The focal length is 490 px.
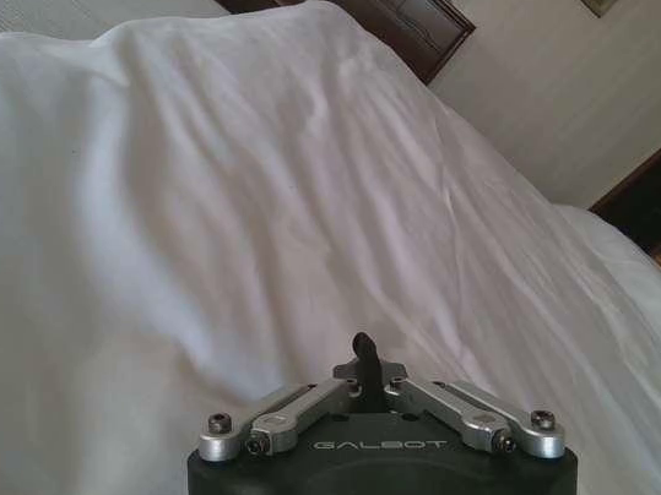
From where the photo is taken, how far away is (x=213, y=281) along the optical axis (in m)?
0.24

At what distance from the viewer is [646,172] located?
3.24 meters

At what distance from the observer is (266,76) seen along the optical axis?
52.5 centimetres

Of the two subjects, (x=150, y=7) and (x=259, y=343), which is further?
(x=150, y=7)

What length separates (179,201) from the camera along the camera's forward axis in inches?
10.46

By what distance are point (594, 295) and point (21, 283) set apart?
883 mm

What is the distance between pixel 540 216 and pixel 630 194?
2764 mm

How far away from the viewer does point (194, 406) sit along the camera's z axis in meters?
0.18

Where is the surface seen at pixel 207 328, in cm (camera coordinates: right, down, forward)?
(-5.5, 3.7, 21.6)

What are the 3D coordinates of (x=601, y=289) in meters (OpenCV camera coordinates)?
(0.496, 0.078, 0.869)

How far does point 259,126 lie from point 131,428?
29.2cm

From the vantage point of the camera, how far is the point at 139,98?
0.31 m

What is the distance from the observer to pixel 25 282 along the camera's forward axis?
177 mm

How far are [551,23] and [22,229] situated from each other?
138.14 inches

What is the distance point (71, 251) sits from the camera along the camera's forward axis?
200 mm

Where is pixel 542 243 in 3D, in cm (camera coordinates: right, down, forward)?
(38.0, -0.7, 85.7)

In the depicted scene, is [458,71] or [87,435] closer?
[87,435]

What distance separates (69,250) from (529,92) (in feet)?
11.51

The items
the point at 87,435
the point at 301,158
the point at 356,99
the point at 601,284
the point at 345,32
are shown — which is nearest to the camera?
the point at 87,435

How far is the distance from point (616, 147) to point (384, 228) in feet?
11.51

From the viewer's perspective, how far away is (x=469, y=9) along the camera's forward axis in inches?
120.39

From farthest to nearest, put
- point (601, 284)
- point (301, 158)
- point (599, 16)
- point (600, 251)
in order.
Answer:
point (599, 16) > point (600, 251) > point (601, 284) > point (301, 158)

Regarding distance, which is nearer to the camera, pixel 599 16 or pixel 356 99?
pixel 356 99
